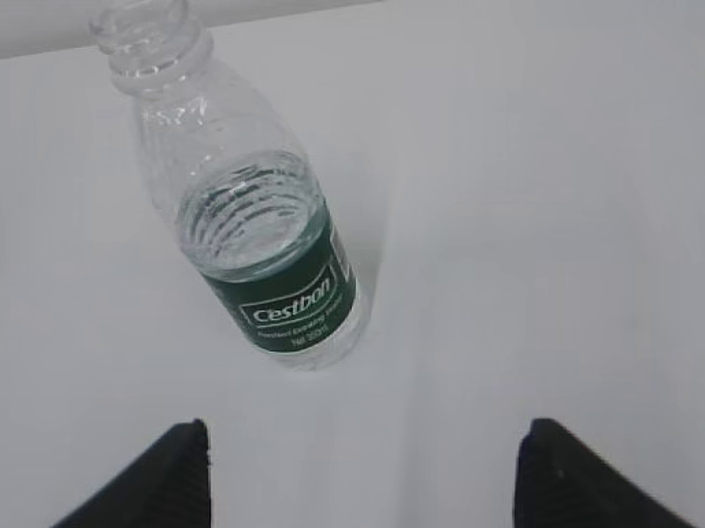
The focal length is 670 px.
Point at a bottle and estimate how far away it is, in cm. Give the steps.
Location: (227, 174)
Opposite edges: (164, 217), (292, 137)
Apparent span = sqrt((292 - 164)^2 + (217 - 137)^2) = 151 px
True span: about 5.5 cm
Depth = focal length * true span / apparent span = 670 * 5.5 / 151 = 24.4 cm
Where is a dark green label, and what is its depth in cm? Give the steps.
Location: (288, 311)
Opposite edges: (238, 324), (345, 260)
Apparent span = sqrt((345 - 238)^2 + (324 - 260)^2) = 125 px
True span: about 5.3 cm
Depth = focal length * true span / apparent span = 670 * 5.3 / 125 = 28.4 cm
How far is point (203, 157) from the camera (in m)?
0.226
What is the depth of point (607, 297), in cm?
30.5
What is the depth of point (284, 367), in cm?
32.6
